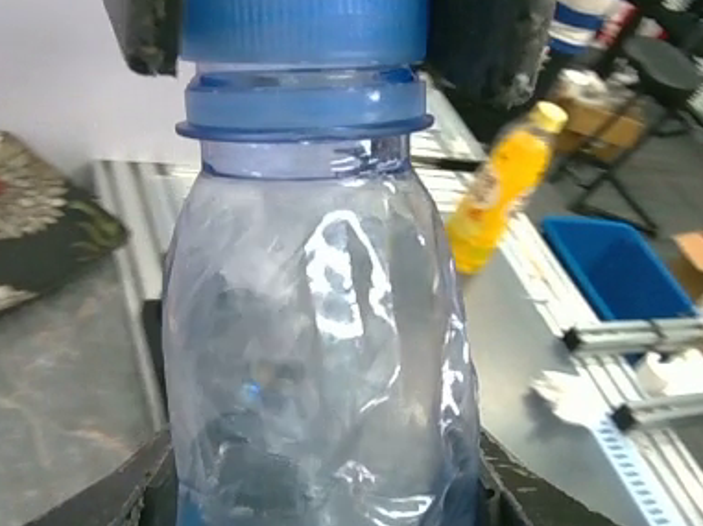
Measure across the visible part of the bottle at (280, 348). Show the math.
True size ≈ 4.2 cm
Edge pixels: (164, 348), (467, 350)
Apparent size = √((467 - 164)² + (350 - 348)²) = 303 px
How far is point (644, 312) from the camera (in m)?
1.762
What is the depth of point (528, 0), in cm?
7.3
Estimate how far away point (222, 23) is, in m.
0.081
